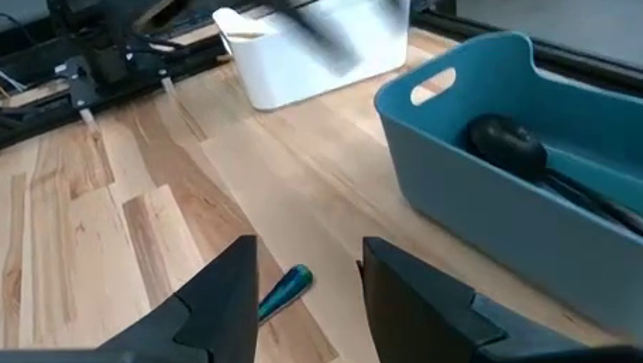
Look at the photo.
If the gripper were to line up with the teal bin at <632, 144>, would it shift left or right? right
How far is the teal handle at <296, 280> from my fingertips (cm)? about 19.0 centimeters
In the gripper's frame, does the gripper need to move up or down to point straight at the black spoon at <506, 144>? down
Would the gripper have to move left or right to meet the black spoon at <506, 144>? right
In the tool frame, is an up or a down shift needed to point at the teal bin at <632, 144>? down
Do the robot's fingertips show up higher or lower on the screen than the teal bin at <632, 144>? lower
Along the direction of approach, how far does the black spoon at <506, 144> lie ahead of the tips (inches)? about 8.3 inches
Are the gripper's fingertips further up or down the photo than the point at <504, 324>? up
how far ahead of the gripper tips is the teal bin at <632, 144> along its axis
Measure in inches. about 7.2 inches
